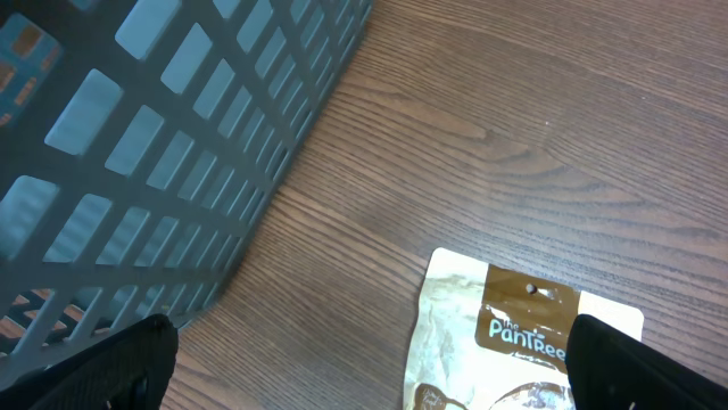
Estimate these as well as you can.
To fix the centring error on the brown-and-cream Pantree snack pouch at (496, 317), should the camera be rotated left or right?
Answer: right
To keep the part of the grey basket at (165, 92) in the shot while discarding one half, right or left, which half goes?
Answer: right
